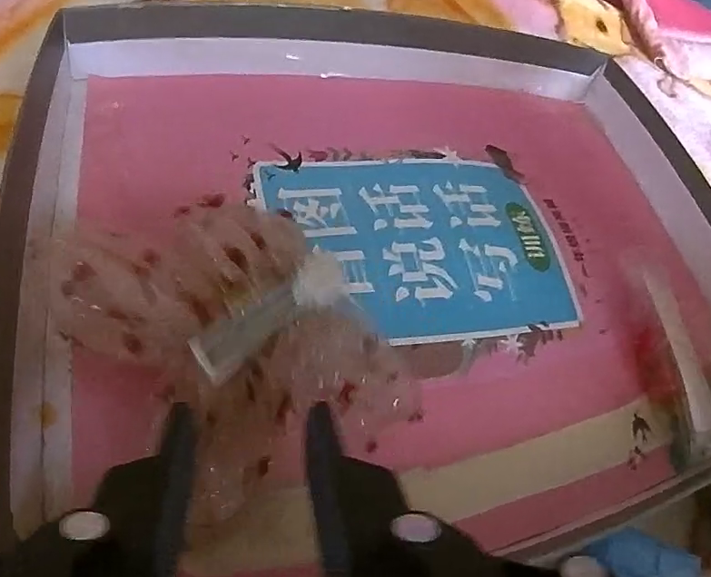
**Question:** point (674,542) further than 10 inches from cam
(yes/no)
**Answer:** no

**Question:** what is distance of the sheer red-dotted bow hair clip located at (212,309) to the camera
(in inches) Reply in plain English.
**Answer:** The depth is 5 inches.

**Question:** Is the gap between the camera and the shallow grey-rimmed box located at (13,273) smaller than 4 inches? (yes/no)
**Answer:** no

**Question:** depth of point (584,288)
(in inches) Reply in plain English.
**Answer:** Point (584,288) sits about 9 inches away.

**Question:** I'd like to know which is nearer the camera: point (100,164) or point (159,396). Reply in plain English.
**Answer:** point (159,396)

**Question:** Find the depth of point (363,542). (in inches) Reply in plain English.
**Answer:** Close to 3 inches.

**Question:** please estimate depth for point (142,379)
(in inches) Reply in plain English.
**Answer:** About 6 inches.

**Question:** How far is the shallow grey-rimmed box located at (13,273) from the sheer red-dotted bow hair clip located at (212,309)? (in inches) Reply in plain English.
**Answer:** Approximately 2 inches.

